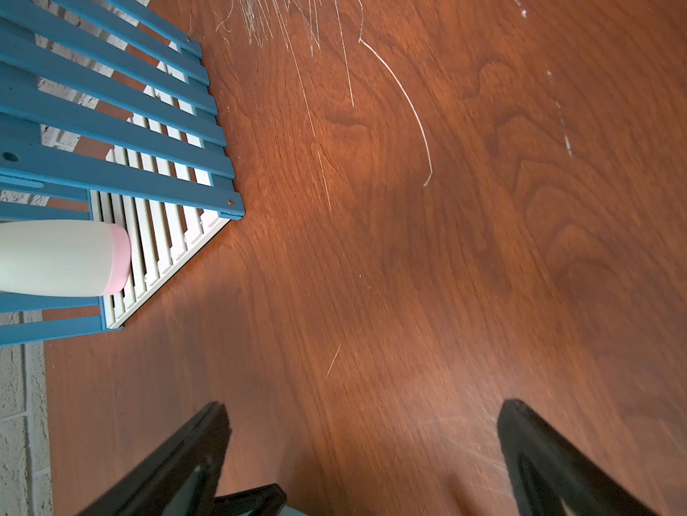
Looking down from my wrist, is the cream-white bottle off to my left? True or false? True
By how much should the gripper move forward to bring its tips level with the cream-white bottle in inches? 8.5 in ahead.
